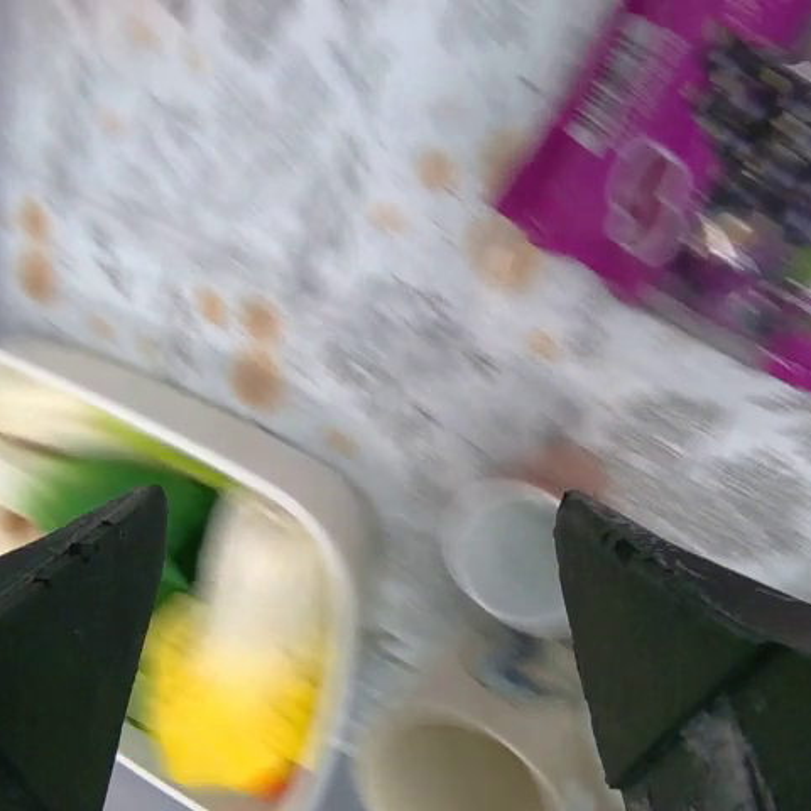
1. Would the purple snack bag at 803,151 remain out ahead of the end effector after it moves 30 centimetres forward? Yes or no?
No
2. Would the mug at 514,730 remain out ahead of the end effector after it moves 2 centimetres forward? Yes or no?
No
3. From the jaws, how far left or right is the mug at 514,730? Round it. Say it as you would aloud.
Six centimetres right
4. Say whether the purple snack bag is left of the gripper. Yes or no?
No
